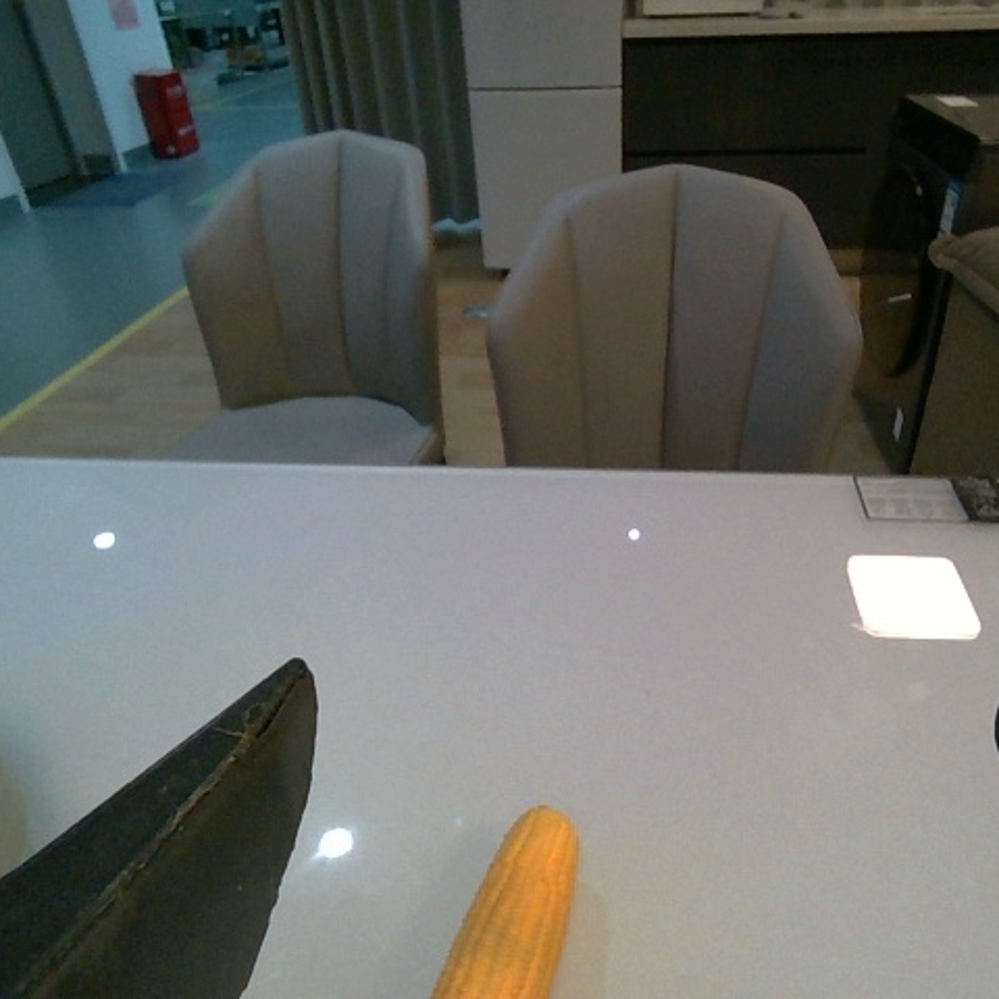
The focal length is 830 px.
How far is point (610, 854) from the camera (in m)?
0.46
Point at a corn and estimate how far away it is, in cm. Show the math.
Location: (510, 908)
Edge pixels: (475, 896), (566, 932)
Size in pixels = sqrt((566 - 475)^2 + (932 - 896)^2) = 98 px
Actual size: about 4.6 cm
Distance = focal length * actual size / size in pixels = 830 * 4.6 / 98 = 39.0 cm
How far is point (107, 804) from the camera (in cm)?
7.4
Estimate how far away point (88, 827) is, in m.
0.07
